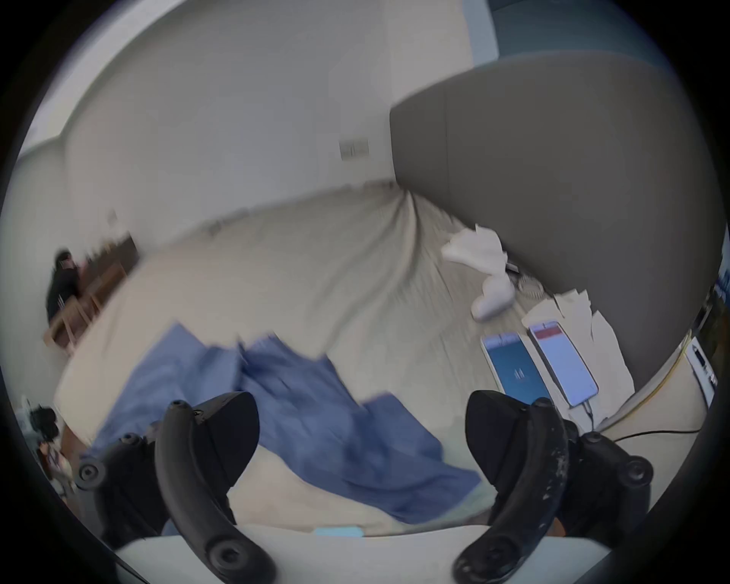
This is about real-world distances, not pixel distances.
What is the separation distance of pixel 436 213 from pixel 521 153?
16.01 inches

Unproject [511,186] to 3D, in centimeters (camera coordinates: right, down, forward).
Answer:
(29.6, -21.4, 33.8)

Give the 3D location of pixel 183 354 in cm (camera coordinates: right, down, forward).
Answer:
(-37.8, 12.9, 33.1)

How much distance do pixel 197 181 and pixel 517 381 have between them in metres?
1.759

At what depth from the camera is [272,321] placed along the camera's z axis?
1.309 feet

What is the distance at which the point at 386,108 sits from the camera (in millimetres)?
1023

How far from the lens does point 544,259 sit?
0.312 meters

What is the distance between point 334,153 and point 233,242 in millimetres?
835

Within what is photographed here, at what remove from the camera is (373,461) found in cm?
18.4

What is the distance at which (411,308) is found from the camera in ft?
1.243

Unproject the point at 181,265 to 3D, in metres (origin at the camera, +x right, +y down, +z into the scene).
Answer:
(-0.818, -0.121, 0.727)

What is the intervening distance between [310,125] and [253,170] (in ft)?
1.485

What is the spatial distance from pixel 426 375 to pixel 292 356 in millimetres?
206

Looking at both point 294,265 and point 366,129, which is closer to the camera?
point 294,265

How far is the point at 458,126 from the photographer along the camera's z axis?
41.1cm

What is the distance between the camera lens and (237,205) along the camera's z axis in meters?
1.204

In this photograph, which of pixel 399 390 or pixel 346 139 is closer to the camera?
pixel 399 390

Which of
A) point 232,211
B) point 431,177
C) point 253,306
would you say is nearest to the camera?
point 253,306

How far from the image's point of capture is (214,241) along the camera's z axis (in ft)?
2.794

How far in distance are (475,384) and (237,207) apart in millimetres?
1553

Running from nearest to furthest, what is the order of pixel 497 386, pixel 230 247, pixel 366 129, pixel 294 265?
pixel 497 386, pixel 294 265, pixel 230 247, pixel 366 129

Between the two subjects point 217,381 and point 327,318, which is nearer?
point 217,381

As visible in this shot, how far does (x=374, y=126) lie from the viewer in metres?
1.092
